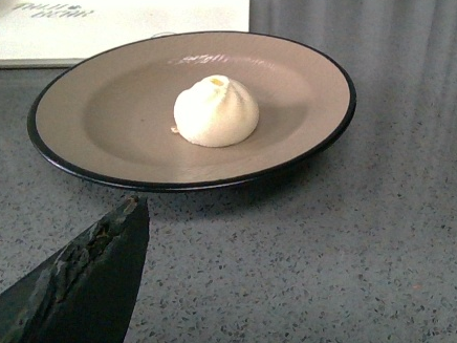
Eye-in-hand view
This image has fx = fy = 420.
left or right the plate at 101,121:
Left
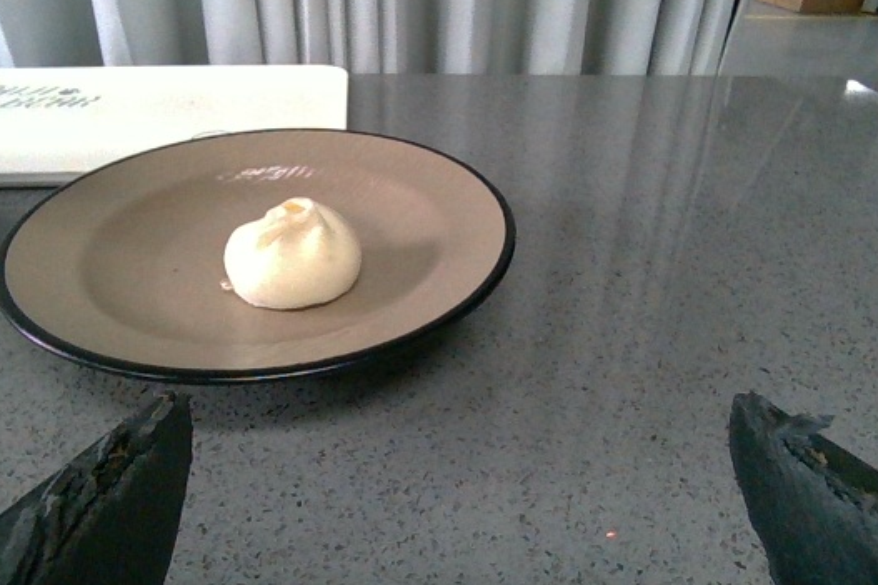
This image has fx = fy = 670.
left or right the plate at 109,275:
Left
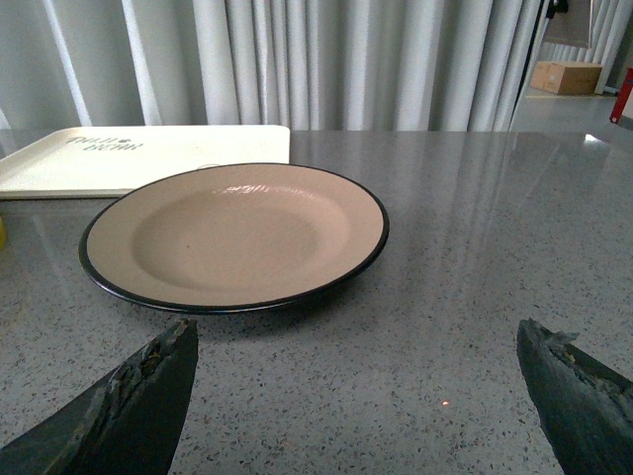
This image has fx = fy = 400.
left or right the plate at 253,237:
Left
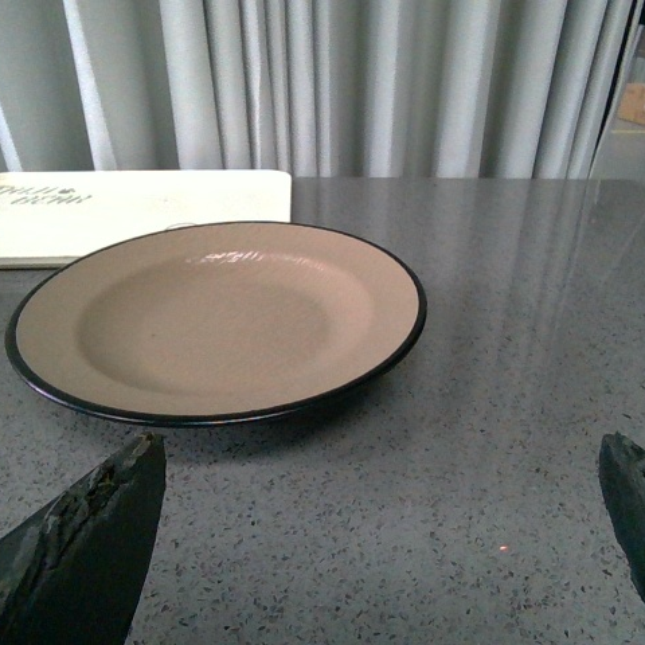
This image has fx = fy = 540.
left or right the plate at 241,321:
Left
